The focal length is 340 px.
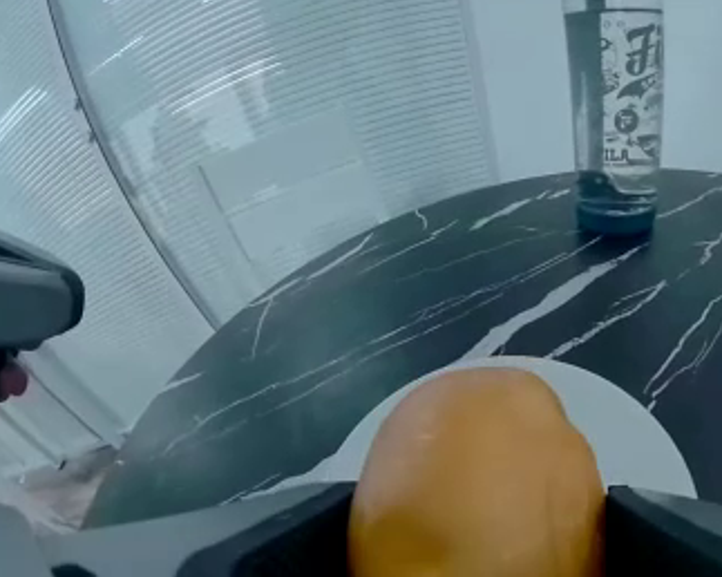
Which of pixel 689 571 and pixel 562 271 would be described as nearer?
pixel 689 571

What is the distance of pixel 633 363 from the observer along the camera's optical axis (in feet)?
0.424

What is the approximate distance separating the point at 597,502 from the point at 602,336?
0.130 metres

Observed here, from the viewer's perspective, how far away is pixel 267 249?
0.886m

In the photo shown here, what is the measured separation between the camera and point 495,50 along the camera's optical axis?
0.809m

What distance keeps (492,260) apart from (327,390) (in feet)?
0.527

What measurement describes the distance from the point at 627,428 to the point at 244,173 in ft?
2.794

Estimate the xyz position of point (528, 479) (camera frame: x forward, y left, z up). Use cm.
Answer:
(5.3, -3.0, -3.8)

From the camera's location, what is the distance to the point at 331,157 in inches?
30.90

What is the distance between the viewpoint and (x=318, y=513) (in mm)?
70

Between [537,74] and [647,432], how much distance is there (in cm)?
97.8

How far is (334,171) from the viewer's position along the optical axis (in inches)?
31.42

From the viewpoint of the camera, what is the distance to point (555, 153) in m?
0.821

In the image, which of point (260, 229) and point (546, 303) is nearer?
point (546, 303)

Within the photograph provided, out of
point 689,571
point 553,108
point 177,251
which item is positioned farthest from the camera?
point 177,251

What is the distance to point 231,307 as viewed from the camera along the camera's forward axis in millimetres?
1192

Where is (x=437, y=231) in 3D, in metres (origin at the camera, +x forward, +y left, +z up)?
(0.342, -0.075, 0.060)

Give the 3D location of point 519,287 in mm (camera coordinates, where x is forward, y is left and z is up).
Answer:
(217, -109, 2)

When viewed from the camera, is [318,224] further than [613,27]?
Yes

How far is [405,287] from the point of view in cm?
27.5

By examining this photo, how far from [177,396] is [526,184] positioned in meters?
0.426

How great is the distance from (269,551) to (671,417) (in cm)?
15.9

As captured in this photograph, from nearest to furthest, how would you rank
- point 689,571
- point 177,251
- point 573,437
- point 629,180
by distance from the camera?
point 689,571, point 573,437, point 629,180, point 177,251
